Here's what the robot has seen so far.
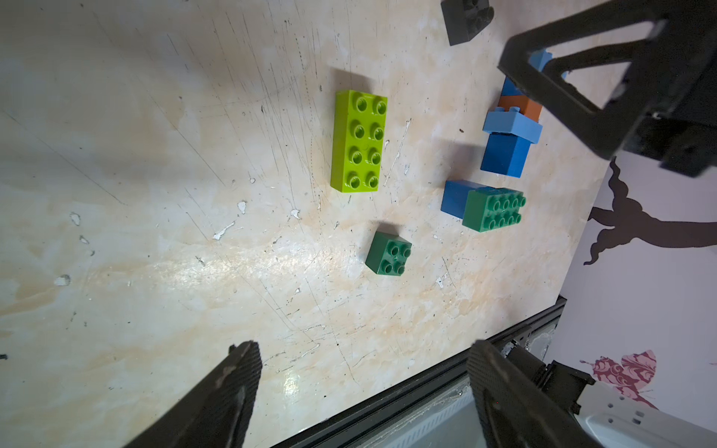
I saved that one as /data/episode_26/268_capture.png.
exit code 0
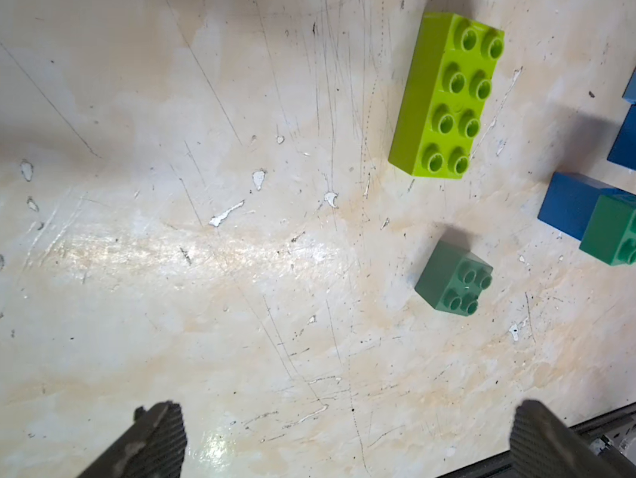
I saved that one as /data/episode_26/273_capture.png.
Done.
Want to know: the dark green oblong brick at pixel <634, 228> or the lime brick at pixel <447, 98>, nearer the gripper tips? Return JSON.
{"answer": "lime brick"}
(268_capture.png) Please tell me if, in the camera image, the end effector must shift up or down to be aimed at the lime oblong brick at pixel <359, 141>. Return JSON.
{"answer": "up"}
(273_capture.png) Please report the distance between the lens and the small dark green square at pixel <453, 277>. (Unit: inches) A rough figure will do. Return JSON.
{"answer_in": 9}
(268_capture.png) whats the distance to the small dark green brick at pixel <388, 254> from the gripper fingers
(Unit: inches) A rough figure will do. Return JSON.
{"answer_in": 5}
